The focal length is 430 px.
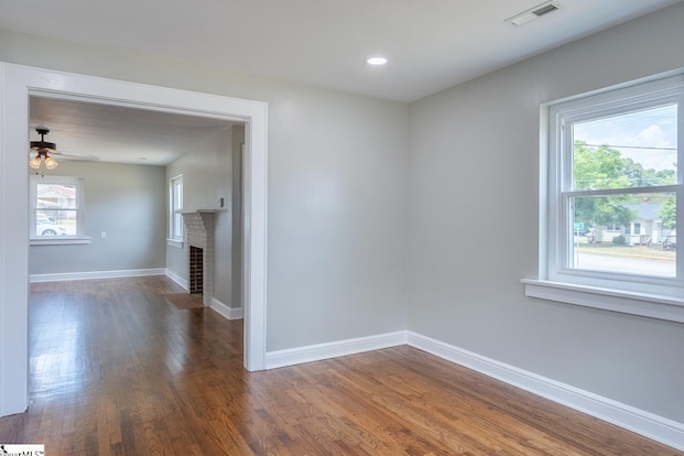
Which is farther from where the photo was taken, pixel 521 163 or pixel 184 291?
pixel 184 291

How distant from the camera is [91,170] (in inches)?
349

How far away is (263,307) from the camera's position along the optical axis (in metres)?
3.67

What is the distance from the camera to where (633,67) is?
8.48 ft

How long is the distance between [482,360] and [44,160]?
6407 millimetres

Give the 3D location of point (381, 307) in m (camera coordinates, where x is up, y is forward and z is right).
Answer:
(-0.81, 4.34, 0.40)

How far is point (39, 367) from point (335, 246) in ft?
9.00

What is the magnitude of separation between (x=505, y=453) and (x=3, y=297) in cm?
317

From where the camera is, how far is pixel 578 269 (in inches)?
119

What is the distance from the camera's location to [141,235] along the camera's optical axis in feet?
30.7

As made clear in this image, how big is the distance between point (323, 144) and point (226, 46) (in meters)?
1.25

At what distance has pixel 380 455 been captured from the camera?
2.33m

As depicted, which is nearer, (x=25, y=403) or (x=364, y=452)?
(x=364, y=452)

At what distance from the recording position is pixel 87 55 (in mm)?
2999

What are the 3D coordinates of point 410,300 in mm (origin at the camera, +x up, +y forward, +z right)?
(-745, 4439, 706)

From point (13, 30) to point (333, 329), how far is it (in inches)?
129

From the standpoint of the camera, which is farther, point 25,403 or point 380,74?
point 380,74

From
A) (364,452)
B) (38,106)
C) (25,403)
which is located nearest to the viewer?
(364,452)

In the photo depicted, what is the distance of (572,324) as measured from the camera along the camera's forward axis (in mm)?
2939

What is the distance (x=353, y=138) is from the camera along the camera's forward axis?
4130mm

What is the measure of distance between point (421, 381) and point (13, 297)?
9.57 feet

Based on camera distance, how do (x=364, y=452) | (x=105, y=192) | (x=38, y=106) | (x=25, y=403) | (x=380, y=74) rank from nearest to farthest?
(x=364, y=452), (x=25, y=403), (x=380, y=74), (x=38, y=106), (x=105, y=192)

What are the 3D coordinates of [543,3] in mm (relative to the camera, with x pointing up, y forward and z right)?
(1249, 2384, 1123)
